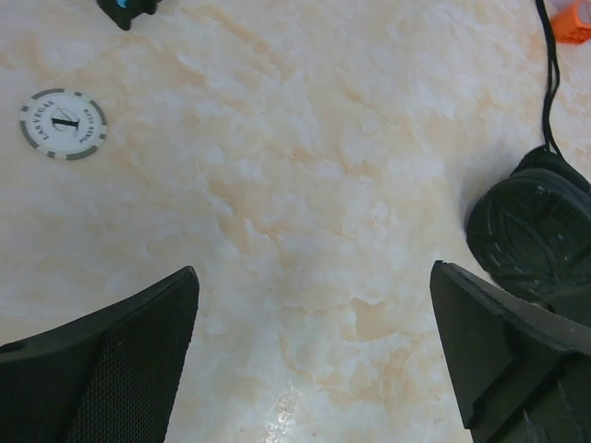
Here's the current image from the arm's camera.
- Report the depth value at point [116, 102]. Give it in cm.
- Approximately 23.6 centimetres.
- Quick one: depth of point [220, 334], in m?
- Approximately 0.234 metres.
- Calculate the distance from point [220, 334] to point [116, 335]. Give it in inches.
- Approximately 6.0 inches.
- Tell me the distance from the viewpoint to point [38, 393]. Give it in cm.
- Approximately 6.4 centimetres.
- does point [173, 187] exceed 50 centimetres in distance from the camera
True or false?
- False.
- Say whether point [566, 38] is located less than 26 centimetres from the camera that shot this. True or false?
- False.
